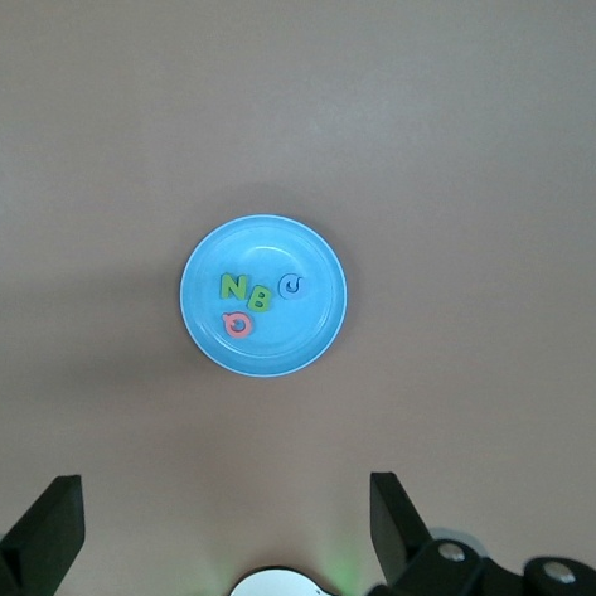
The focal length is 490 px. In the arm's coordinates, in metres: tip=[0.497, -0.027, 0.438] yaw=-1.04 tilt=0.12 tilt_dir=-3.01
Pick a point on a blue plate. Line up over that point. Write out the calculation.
Blue plate: at (262, 286)
Going straight down, the gripper lands at: (262, 271)
Gap right in the image ~ 0.000 m
Gap up in the image ~ -0.018 m
Image right, in the arm's axes = (cos(yaw), sin(yaw)) = (cos(-1.04), sin(-1.04)) = (0.506, -0.862)
Image up, in the arm's axes = (-sin(yaw), cos(yaw)) = (0.862, 0.506)
Move = gap right * image right + gap up * image up = 0.000 * (0.506, -0.862) + (-0.018) * (0.862, 0.506) = (-0.016, -0.009) m
New position = tip + move = (0.497, -0.027) + (-0.016, -0.009) = (0.481, -0.036) m
Length of the move = sqrt((-0.016)**2 + (-0.009)**2) = 0.018 m
Lined up before the move (within 0.02 m)? 0.018 < 0.02, so yes
